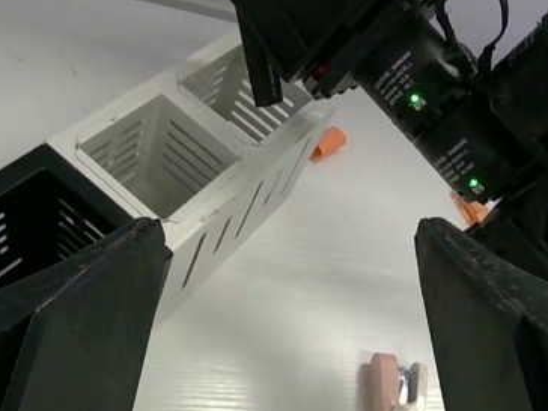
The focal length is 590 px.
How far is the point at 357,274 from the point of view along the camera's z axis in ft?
1.73

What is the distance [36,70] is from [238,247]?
257 millimetres

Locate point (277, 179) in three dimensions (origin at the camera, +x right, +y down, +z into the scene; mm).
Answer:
(3, -20, 456)

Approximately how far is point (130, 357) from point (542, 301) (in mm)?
83

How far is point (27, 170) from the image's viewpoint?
345 millimetres

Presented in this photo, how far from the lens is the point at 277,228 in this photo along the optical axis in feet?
1.75

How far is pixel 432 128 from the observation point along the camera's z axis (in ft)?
1.05

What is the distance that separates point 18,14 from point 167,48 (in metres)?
0.15

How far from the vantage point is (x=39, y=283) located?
0.336 feet

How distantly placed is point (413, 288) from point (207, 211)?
251 mm

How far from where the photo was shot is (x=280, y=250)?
52.0cm

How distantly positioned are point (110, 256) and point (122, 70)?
0.51m

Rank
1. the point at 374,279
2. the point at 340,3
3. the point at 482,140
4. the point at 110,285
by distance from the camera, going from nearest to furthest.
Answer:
the point at 110,285, the point at 482,140, the point at 340,3, the point at 374,279

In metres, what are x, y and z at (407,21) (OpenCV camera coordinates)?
(0.073, -0.101, 0.313)

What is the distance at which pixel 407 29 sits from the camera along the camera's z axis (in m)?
0.31

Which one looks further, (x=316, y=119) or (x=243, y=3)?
(x=316, y=119)

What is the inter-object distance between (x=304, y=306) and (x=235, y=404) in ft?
0.33

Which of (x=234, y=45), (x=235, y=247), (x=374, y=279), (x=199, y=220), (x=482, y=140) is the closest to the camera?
(x=482, y=140)

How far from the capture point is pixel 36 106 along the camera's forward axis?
0.54 metres

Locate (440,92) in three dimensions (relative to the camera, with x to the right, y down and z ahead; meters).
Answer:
(0.090, -0.061, 0.310)

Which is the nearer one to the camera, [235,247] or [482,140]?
[482,140]

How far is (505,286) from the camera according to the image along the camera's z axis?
93mm
